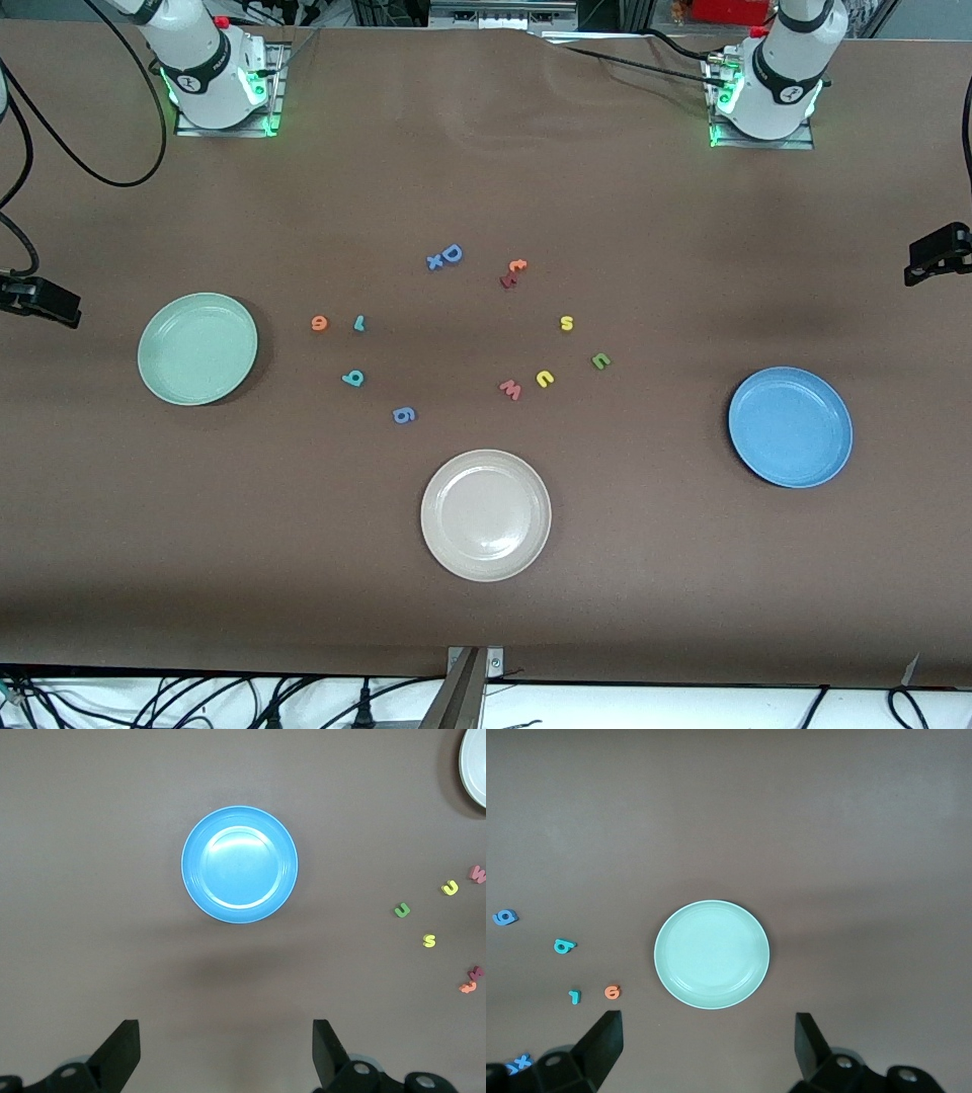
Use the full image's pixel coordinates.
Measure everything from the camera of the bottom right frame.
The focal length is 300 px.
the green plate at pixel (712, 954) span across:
20.1 centimeters
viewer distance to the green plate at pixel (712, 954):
52.8 centimeters
